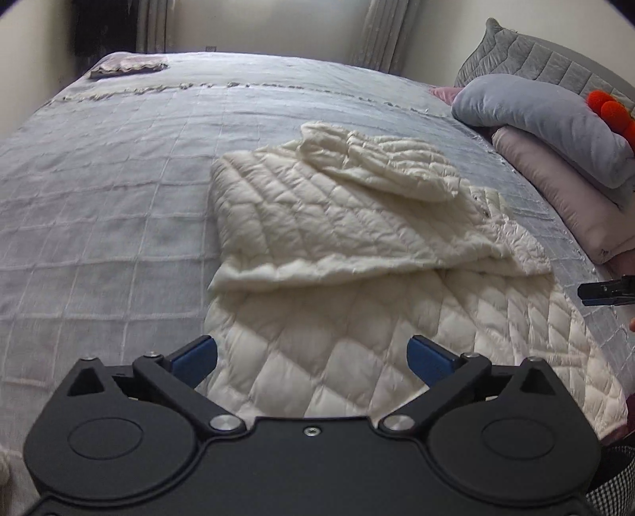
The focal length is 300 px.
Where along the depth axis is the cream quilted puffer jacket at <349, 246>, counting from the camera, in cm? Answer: 27.6 cm or so.
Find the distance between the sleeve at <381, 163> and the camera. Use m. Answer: I'd say 0.337 m.
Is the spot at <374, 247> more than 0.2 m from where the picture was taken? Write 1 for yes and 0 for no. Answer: 1
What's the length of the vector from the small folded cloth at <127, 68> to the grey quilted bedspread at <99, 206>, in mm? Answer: The distance is about 880 mm.
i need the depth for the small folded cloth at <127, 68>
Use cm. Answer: Its depth is about 73.6 cm.
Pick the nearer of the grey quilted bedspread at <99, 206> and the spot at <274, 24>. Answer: Going with the grey quilted bedspread at <99, 206>.
